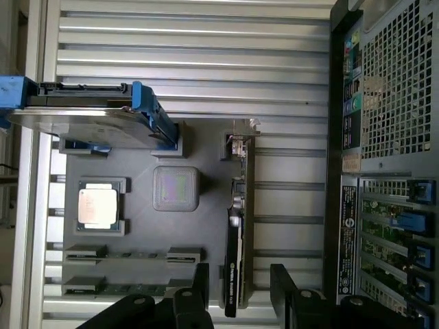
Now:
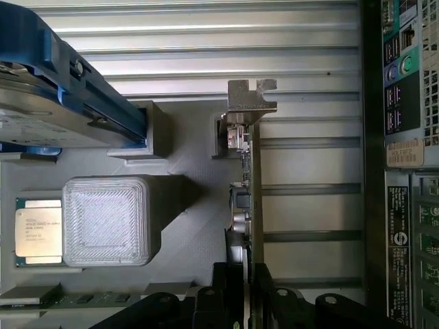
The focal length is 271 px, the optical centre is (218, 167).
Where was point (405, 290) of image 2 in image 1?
[351, 258]
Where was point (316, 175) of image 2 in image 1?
[294, 175]
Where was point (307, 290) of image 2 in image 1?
[284, 258]
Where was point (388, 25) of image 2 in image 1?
[346, 74]
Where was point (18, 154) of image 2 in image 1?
[88, 150]
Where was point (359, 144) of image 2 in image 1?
[325, 155]
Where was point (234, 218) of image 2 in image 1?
[234, 199]
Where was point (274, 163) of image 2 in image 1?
[264, 165]
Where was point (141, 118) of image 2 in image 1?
[175, 130]
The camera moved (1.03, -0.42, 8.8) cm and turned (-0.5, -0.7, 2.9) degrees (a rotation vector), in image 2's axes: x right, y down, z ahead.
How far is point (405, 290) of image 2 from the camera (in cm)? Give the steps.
In image 1: (351, 258)
Lens distortion: small
Corrected for the turn = (351, 258) rotated by (0.5, 0.7, -2.9) degrees = (359, 249)
Disparity in x = 359 - 405 = -46 px
Pixels from centre = 359 - 218 = 141 px
Depth = (focal length * move right - pixels from centre * move ahead) / disparity = (271 * 1.03 - 141 * 8.8) / (-46) = (279.13 - 1240.8) / (-46) = -961.67 / (-46) = 20.9 cm
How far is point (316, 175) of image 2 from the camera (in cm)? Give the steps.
In image 1: (294, 175)
Lens distortion: small
Corrected for the turn = (294, 175) rotated by (0.5, 0.7, -2.9) degrees = (298, 169)
Disparity in x = 298 - 316 = -18 px
Pixels from centre = 298 - 218 = 80 px
Depth = (focal length * move right - pixels from centre * move ahead) / disparity = (271 * 1.03 - 80 * 8.8) / (-18) = (279.13 - 704) / (-18) = -424.87 / (-18) = 23.6 cm
